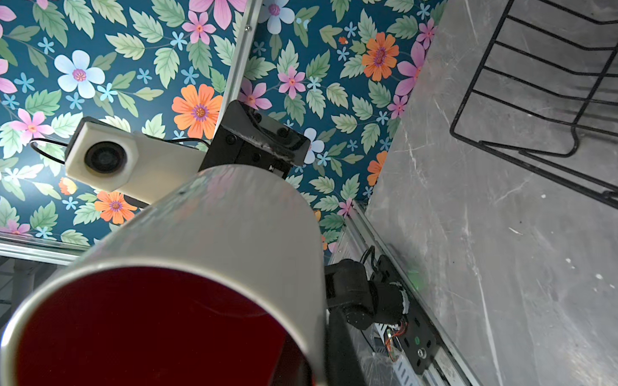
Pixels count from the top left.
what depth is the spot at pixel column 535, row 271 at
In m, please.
0.33 m

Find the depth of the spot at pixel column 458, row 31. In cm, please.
52 cm

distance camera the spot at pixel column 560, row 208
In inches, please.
12 in

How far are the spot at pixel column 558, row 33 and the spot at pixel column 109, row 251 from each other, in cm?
50 cm

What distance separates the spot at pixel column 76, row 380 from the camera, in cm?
10 cm

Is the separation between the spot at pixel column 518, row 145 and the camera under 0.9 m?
Yes

